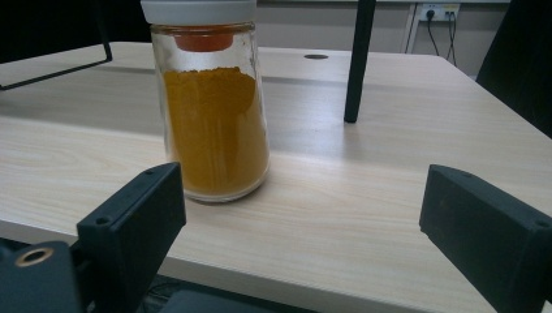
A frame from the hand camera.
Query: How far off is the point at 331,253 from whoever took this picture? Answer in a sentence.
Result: The point at 331,253 sits 125 mm from the camera.
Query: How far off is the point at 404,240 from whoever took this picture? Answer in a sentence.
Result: The point at 404,240 sits 133 mm from the camera.
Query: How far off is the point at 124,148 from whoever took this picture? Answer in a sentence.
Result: The point at 124,148 sits 218 mm from the camera.
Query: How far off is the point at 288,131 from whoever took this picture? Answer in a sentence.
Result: The point at 288,131 sits 242 mm from the camera.
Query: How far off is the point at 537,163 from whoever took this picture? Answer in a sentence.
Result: The point at 537,163 sits 199 mm from the camera.
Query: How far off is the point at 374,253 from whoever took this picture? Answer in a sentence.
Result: The point at 374,253 sits 126 mm from the camera.
